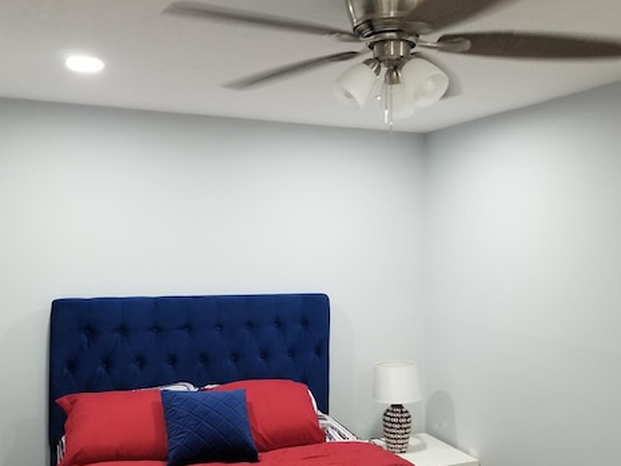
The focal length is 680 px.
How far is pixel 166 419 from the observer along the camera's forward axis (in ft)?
10.0

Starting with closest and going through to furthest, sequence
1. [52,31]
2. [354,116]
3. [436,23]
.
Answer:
[436,23] < [52,31] < [354,116]

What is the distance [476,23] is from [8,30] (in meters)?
1.55

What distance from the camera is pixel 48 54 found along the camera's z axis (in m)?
2.59

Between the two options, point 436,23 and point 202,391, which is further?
point 202,391

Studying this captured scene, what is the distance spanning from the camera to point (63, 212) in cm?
351

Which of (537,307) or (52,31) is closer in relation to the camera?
(52,31)

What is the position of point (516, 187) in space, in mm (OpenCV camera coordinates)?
(1081, -238, 3587)

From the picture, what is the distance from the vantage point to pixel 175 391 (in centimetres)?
313

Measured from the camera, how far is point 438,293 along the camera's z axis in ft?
13.9

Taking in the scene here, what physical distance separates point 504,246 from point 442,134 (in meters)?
0.89

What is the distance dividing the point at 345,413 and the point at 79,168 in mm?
2091

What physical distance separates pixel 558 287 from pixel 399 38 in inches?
76.1

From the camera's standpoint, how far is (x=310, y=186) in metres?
4.05

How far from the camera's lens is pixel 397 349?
14.0ft

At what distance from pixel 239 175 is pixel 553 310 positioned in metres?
1.82

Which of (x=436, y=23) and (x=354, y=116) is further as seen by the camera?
(x=354, y=116)

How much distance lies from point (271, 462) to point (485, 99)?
1977 millimetres

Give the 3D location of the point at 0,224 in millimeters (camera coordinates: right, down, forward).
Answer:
(-1541, -40, 3392)

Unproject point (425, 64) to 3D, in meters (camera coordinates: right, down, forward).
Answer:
(0.31, -0.45, 1.83)

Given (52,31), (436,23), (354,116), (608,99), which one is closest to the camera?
(436,23)

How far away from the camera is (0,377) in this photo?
11.1 ft

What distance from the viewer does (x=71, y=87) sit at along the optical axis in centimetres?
313
